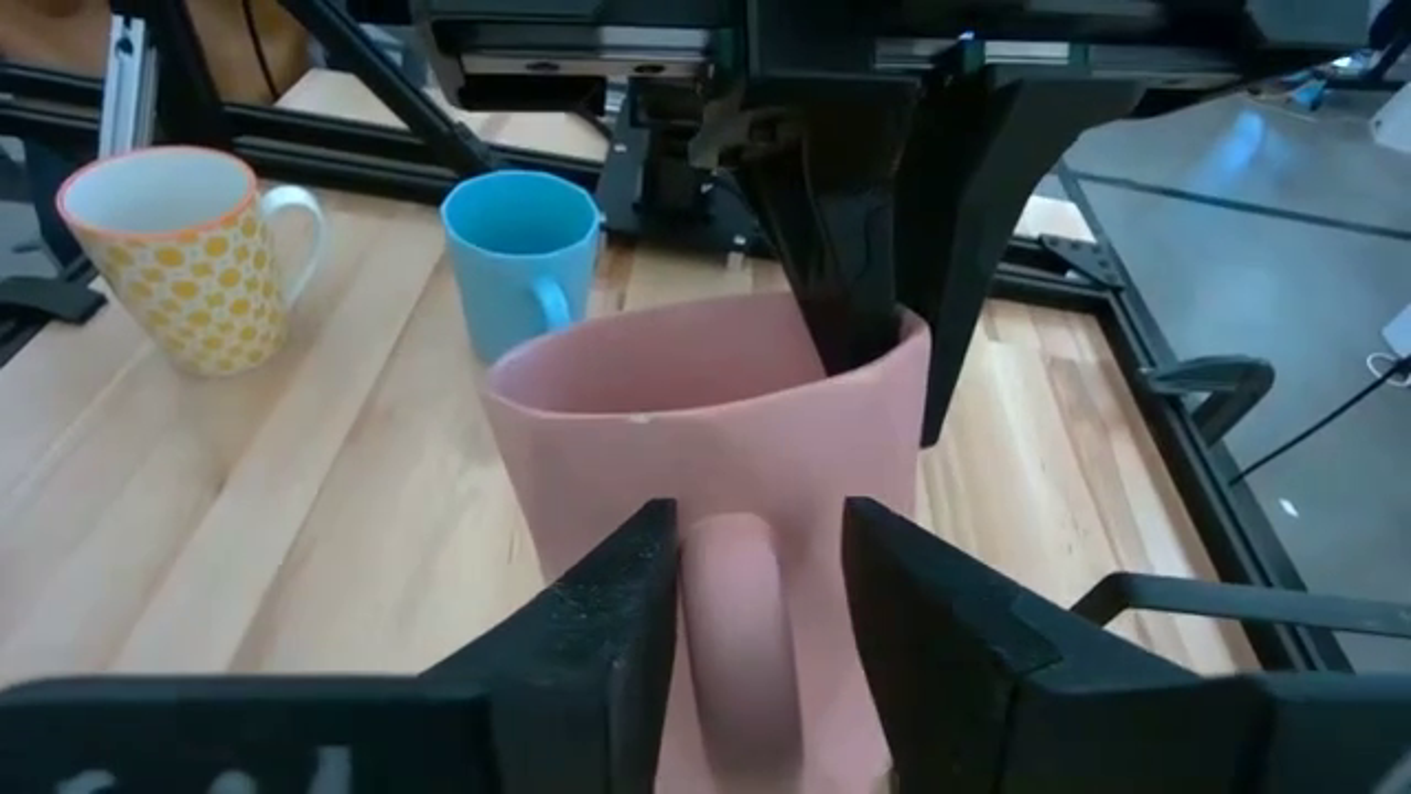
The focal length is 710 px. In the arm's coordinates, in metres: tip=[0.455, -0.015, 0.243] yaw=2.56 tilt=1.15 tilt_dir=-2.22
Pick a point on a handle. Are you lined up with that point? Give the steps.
Handle: at (733, 583)
Where the gripper would land, going straight down: (767, 529)
Error right in the image ≈ -0.005 m
Error up in the image ≈ -0.012 m
Image right, in the arm's axes = (cos(yaw), sin(yaw)) = (cos(2.56), sin(2.56)) = (-0.836, 0.549)
Image up, in the arm's axes = (-sin(yaw), cos(yaw)) = (-0.549, -0.836)
Move = error right × image right + error up × image up = -0.005 × (-0.836, 0.549) + (-0.012) × (-0.549, -0.836) = (0.011, 0.007) m
New position = tip + move = (0.455, -0.015) + (0.011, 0.007) = (0.466, -0.008) m
Distance to move = √(0.011² + 0.007²) = 0.013 m
Lined up (within 0.02 m)? 0.013 < 0.02, so yes
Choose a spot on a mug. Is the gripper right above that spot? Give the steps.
Mug: at (164, 208)
Where the gripper would land, going straight down: (767, 529)
Error right in the image ≈ -0.289 m
Error up in the image ≈ 0.283 m
Image right, in the arm's axes = (cos(yaw), sin(yaw)) = (cos(2.56), sin(2.56)) = (-0.836, 0.549)
Image up, in the arm's axes = (-sin(yaw), cos(yaw)) = (-0.549, -0.836)
Move = error right × image right + error up × image up = -0.289 × (-0.836, 0.549) + 0.283 × (-0.549, -0.836) = (0.086, -0.395) m
New position = tip + move = (0.455, -0.015) + (0.086, -0.395) = (0.541, -0.410) m
Distance to move = √(0.086² + (-0.395)²) = 0.404 m
Lined up (within 0.02 m)? 0.404 ≥ 0.02, so no
